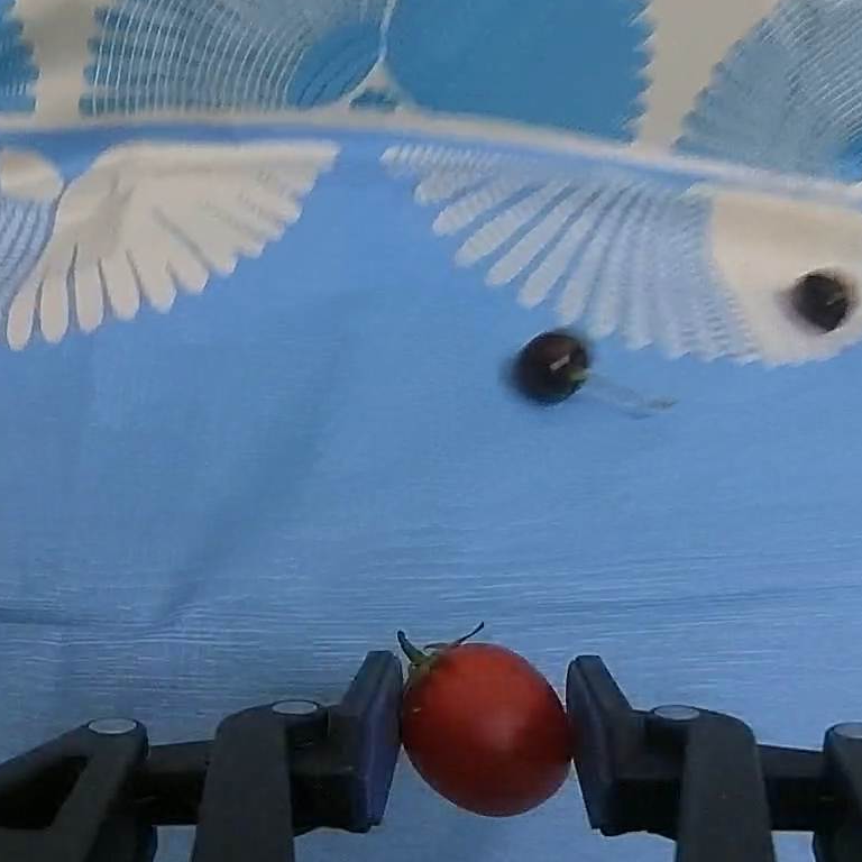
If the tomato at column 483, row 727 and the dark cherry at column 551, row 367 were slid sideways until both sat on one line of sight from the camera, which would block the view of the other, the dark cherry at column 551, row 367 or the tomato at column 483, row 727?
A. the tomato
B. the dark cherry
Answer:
A. the tomato
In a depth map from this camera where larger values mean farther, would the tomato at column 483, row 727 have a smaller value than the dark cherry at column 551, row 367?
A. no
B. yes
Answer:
B. yes
